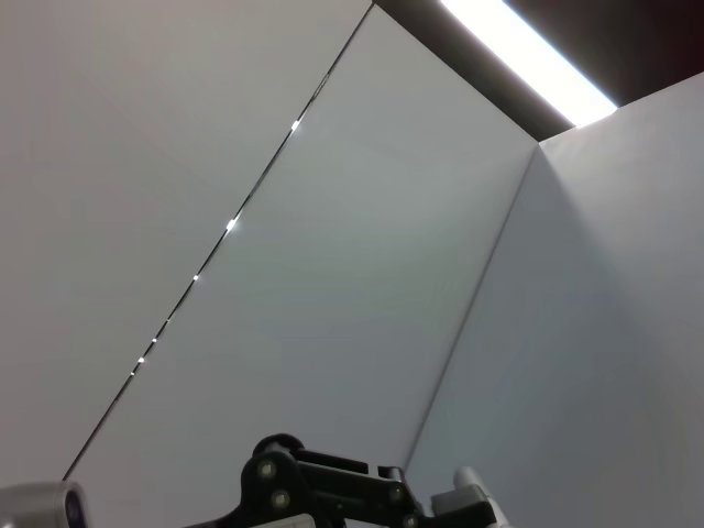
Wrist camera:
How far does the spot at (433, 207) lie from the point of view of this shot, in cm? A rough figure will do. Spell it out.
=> Ninety-nine centimetres
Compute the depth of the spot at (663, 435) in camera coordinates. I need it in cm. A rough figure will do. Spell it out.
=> Sixty centimetres
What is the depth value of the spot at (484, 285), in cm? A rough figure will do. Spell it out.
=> One hundred centimetres
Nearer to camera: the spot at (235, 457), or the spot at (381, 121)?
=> The spot at (235, 457)
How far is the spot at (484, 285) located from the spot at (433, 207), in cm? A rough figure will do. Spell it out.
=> Fourteen centimetres
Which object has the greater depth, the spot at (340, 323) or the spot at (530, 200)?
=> The spot at (530, 200)
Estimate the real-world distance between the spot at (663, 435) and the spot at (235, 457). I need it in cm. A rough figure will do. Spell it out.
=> Forty-five centimetres
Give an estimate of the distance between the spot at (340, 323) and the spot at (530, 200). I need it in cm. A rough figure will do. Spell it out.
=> Thirty-seven centimetres
